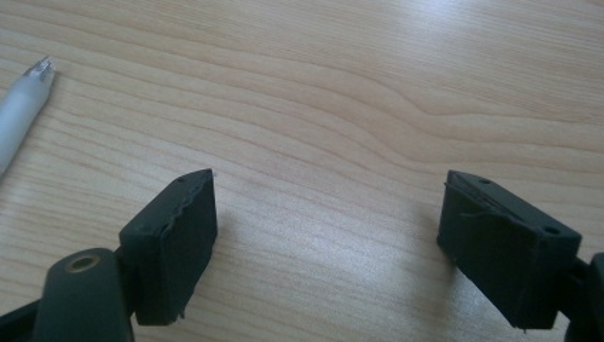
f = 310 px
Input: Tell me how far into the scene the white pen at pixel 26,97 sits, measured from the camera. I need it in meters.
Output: 0.122
